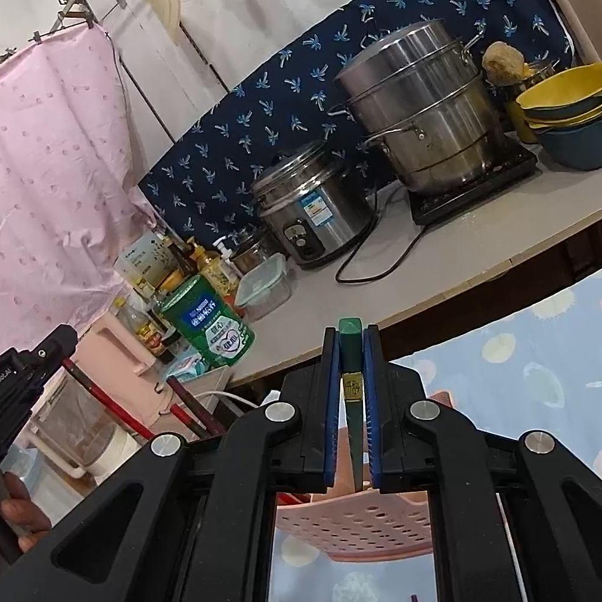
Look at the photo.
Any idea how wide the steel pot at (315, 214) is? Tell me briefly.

The estimated width of the steel pot at (315, 214) is 21.5 centimetres.

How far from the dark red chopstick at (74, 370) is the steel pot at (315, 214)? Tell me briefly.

The steel pot at (315, 214) and the dark red chopstick at (74, 370) are 67.7 centimetres apart.

